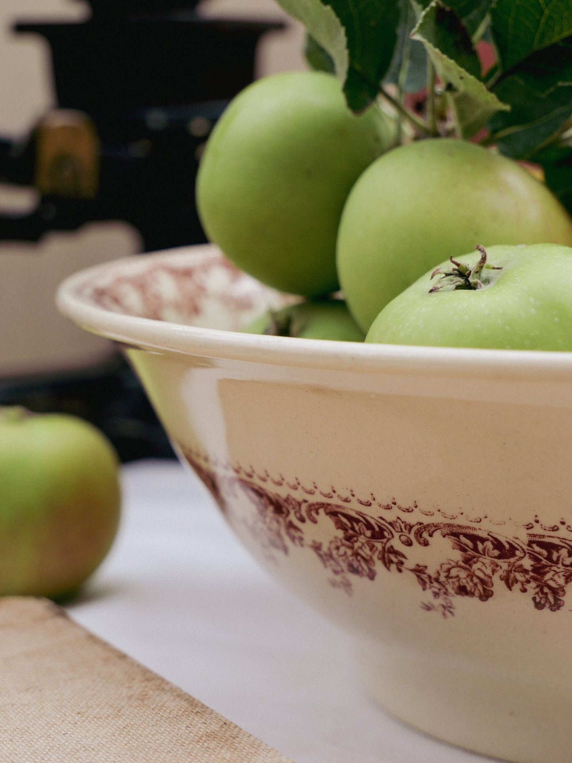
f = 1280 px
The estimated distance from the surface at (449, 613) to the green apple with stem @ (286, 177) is 18.2 cm.
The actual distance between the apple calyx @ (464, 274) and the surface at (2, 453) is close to 26.0 cm.
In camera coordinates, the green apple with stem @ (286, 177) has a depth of 48.8 cm.
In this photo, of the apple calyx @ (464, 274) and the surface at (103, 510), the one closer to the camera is the apple calyx @ (464, 274).
